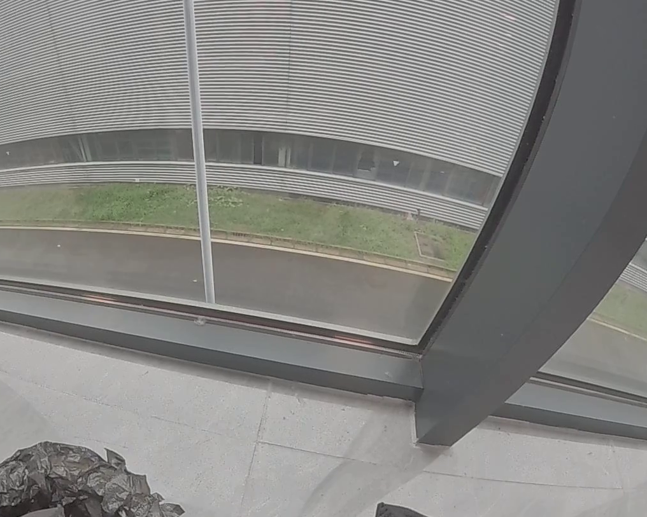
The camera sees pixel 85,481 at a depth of 16.2 cm.
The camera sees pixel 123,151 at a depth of 42.0 cm.
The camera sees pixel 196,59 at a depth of 36.4 cm.
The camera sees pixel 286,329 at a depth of 58.7 cm.
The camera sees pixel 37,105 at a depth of 36.4 cm.
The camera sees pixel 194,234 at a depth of 50.0 cm.
